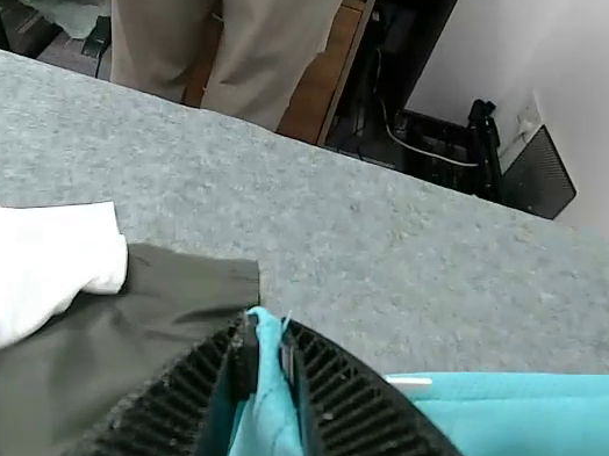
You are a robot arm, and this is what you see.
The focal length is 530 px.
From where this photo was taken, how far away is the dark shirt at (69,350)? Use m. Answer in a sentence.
The camera is 0.335 meters from the dark shirt at (69,350).
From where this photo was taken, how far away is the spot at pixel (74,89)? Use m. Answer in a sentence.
The camera is 0.512 meters from the spot at pixel (74,89).
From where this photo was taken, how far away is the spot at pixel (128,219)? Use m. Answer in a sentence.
The camera is 0.418 meters from the spot at pixel (128,219).
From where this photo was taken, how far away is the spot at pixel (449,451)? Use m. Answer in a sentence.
The camera is 0.084 meters from the spot at pixel (449,451).
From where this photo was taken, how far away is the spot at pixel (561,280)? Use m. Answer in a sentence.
The camera is 0.448 meters from the spot at pixel (561,280).
